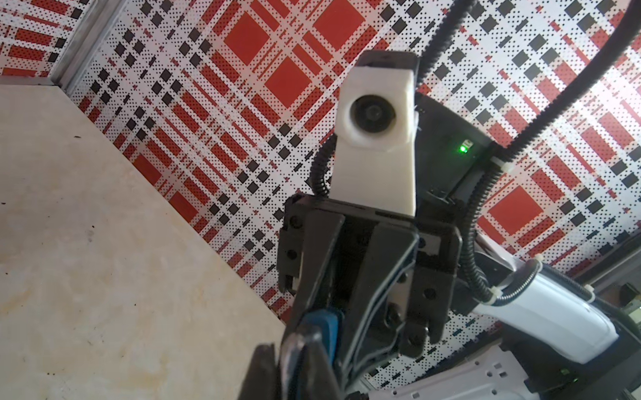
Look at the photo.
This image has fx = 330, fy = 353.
How much more remote from the camera is pixel [337, 31] than pixel [424, 385]? Answer: 165 mm
Any idea how far pixel [424, 385] is from pixel [346, 375]? Answer: 373 mm
How far would I have to move to get from pixel [288, 178] to pixel [520, 158] in a straight line? Answer: 439 mm
Which one is more distant from the lens: pixel [288, 178] or pixel [499, 356]? Answer: pixel [288, 178]
Of pixel [346, 375] and pixel [530, 71], which lies nearer to the camera? Answer: pixel [346, 375]
Depth reading at pixel [520, 158]? Answer: 654 mm
